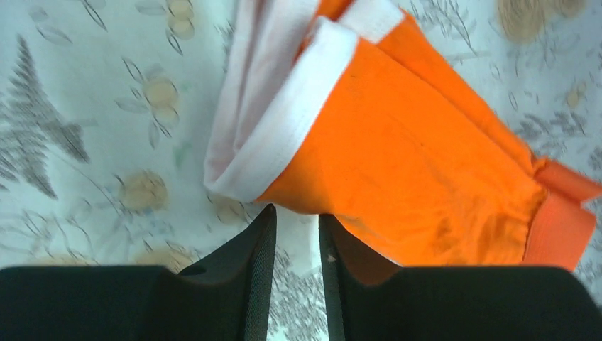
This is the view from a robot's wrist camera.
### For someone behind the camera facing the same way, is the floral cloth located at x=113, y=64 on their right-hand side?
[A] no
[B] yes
[A]

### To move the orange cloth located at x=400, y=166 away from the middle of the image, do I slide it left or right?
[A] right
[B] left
[A]

